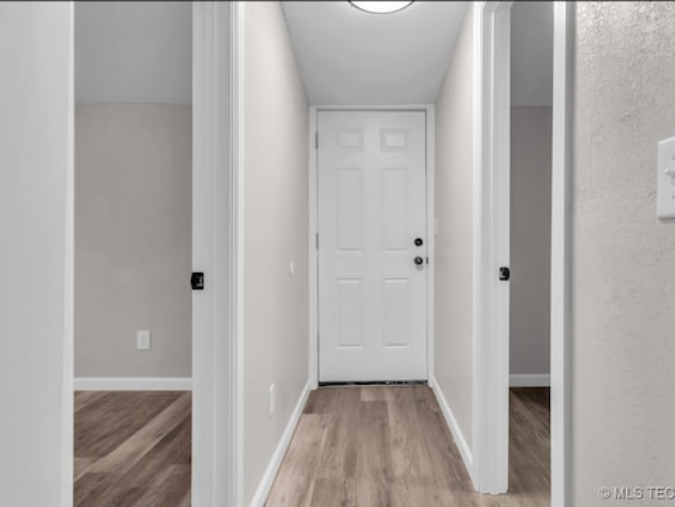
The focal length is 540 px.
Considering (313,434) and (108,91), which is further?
(108,91)

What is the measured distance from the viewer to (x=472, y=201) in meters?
2.39

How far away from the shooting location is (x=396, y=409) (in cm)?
335

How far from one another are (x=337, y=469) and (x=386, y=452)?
0.31 m

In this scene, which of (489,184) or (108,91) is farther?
(108,91)

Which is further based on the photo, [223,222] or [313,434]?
[313,434]

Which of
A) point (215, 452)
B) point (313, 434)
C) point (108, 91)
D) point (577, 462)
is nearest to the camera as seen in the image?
point (577, 462)

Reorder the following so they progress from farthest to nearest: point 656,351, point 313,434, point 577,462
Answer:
point 313,434 > point 577,462 > point 656,351

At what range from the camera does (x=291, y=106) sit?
10.1 feet

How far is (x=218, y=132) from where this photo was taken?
5.54 feet

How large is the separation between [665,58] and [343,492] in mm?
1978

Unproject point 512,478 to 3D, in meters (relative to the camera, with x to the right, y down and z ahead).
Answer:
(0.77, 0.99, 2.32)

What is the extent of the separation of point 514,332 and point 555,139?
9.78 ft

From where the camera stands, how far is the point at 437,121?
3.85 metres

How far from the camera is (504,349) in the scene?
2.17 m

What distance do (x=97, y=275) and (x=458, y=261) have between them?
8.41 ft

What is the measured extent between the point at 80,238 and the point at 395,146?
2335 millimetres

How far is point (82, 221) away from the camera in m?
3.86

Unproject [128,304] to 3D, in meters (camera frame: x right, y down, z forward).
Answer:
(-1.47, 0.36, 3.88)

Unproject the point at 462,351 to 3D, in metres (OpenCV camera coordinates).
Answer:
(0.63, 0.49, 2.65)

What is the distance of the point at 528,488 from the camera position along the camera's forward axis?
87.3 inches

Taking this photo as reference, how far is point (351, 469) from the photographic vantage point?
2.43 meters

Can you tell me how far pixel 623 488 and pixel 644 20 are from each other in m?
0.78
